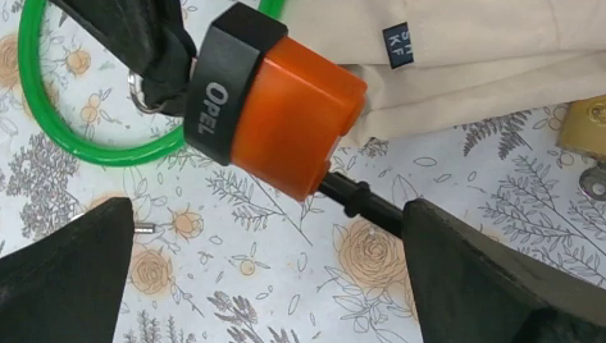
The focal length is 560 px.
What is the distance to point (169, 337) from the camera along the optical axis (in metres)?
0.340

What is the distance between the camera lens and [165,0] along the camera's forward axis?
15.0 centimetres

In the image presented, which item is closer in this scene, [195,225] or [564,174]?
[564,174]

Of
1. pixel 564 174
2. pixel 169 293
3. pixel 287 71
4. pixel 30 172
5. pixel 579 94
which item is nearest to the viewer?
pixel 287 71

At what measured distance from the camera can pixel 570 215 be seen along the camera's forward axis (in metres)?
0.299

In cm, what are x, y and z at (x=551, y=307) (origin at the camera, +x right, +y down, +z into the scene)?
(3.4, 1.9, 7.9)

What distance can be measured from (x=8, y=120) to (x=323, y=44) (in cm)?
24.0

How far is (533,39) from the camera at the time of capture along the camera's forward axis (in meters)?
0.269

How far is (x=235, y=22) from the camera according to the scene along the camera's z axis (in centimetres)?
13.7

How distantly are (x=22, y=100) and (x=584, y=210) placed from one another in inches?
14.27

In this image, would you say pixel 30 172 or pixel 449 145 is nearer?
pixel 449 145

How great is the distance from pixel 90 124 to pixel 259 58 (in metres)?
0.268

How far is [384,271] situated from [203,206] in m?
0.116

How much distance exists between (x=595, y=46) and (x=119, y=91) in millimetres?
279

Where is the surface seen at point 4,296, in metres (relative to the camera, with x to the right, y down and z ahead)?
(-0.044, 0.019, 0.080)

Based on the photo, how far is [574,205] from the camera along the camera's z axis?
299 millimetres

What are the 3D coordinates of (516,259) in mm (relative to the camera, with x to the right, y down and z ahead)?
(38, 16, 102)

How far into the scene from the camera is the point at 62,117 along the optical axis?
37.1cm

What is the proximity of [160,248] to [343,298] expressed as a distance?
0.118 m

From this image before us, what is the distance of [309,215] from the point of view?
1.078ft

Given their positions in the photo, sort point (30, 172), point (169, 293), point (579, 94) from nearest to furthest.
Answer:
point (579, 94), point (169, 293), point (30, 172)

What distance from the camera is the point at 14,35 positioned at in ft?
1.269
